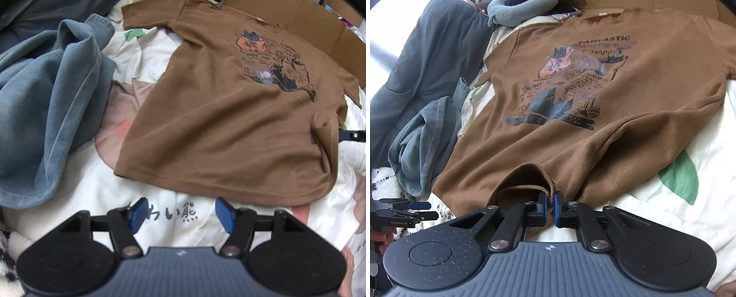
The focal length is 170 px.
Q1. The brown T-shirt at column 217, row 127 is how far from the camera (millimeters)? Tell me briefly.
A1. Looks like 229 millimetres.

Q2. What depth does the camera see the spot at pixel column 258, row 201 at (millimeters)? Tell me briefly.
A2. Roughly 194 millimetres.

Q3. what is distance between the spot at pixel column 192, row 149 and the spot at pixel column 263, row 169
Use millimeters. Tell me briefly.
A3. About 99 millimetres.

